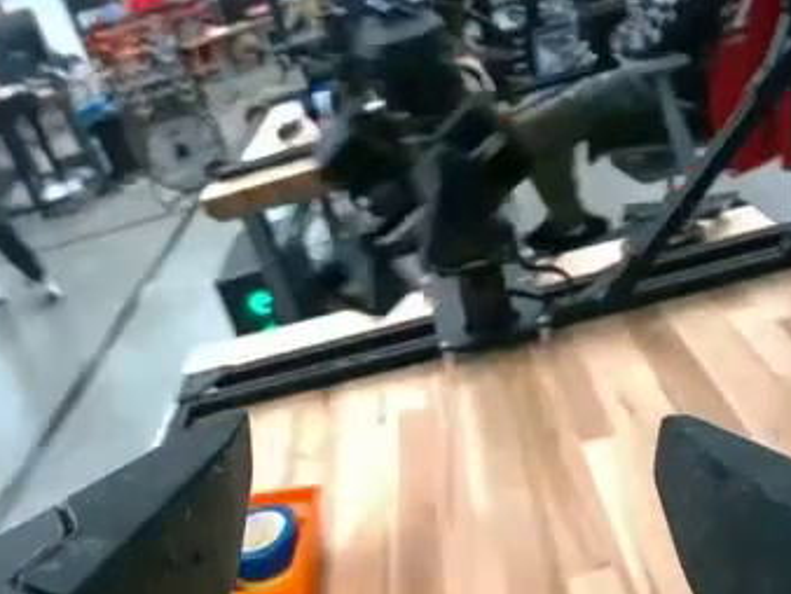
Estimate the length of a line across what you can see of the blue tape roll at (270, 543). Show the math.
Physical size ≈ 5.9 cm
Opposite edges: (265, 579), (274, 507)
Apparent size = √((274 - 265)² + (579 - 507)²) = 73 px
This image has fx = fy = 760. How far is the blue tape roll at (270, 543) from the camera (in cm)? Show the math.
Depth = focal length × physical size / apparent size = 760 × 5.9 / 73 = 61.4 cm
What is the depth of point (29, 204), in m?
5.65
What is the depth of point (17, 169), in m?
5.52
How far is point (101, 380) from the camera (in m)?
3.20
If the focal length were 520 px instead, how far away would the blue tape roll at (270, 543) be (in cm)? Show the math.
Depth = focal length × physical size / apparent size = 520 × 5.9 / 73 = 42.0 cm
